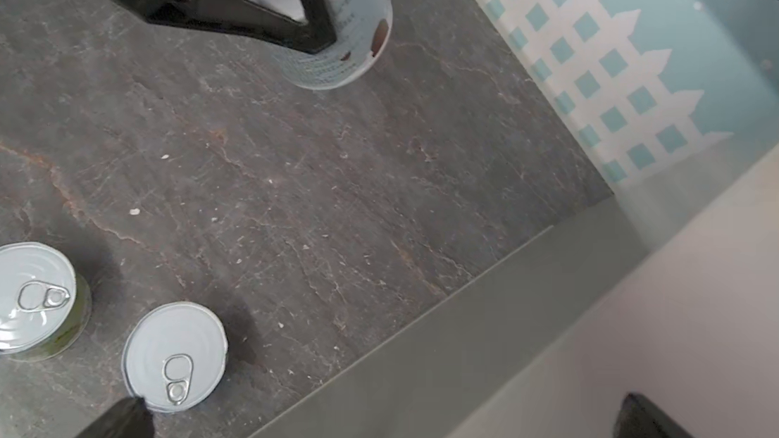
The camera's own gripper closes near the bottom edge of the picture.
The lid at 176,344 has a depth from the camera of 14.4 inches.
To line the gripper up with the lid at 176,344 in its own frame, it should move 6.2 inches left and 7.8 inches down.
